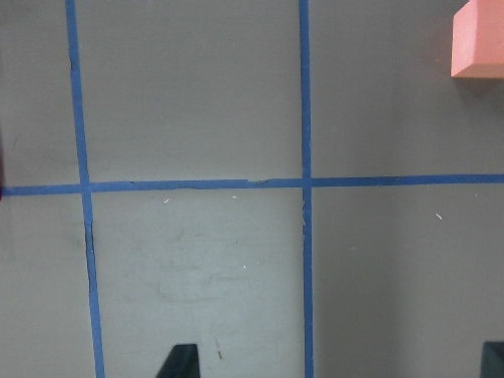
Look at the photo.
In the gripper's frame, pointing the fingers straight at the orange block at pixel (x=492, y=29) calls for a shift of 0.157 metres to the right and 0.173 metres up.
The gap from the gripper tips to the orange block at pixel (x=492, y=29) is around 0.401 metres.
